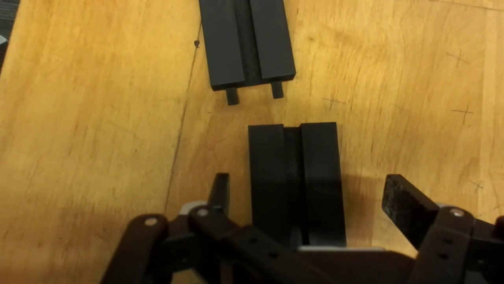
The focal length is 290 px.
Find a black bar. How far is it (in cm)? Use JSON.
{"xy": [319, 134], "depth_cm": 20.7}
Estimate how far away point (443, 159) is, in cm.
22.0
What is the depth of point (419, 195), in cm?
12.9
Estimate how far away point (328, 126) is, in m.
0.208
